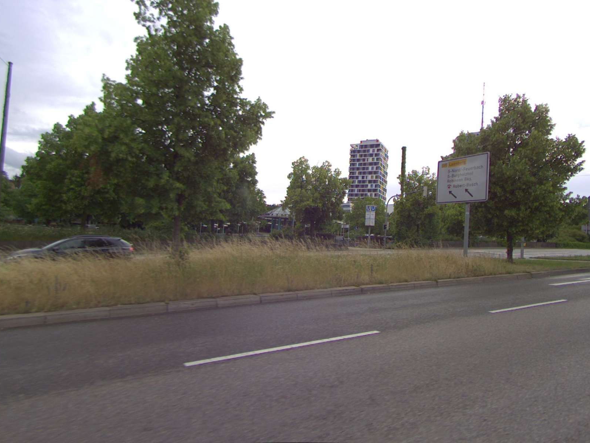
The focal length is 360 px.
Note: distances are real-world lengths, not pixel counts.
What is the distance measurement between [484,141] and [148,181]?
17.5 meters

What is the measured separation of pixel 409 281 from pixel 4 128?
28.9 m

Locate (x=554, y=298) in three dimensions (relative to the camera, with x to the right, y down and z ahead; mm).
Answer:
(6065, 1729, 8424)

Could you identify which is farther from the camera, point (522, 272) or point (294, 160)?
point (294, 160)

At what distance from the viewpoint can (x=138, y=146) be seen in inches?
334

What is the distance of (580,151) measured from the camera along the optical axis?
16486mm

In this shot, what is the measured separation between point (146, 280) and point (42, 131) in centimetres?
2426

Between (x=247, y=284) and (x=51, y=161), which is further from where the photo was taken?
(x=51, y=161)

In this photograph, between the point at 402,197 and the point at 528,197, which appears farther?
the point at 402,197

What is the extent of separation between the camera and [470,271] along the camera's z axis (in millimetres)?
12734

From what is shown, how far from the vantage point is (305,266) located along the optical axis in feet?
34.9

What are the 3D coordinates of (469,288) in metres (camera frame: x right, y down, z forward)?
(4.88, 1.79, 10.09)

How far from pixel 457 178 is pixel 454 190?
47cm

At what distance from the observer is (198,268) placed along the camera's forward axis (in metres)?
8.87

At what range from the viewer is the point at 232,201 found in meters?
32.0

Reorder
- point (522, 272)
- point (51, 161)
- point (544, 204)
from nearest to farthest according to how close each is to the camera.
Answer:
point (522, 272)
point (544, 204)
point (51, 161)

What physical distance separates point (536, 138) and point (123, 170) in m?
17.6

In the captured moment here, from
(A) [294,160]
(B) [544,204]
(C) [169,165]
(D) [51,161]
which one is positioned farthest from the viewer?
(A) [294,160]

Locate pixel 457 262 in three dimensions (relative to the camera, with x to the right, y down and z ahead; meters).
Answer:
(5.90, 1.43, 13.12)

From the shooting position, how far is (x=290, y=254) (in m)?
11.8

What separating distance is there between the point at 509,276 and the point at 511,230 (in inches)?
221

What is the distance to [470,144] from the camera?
60.7ft

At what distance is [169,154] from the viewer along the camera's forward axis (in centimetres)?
1032
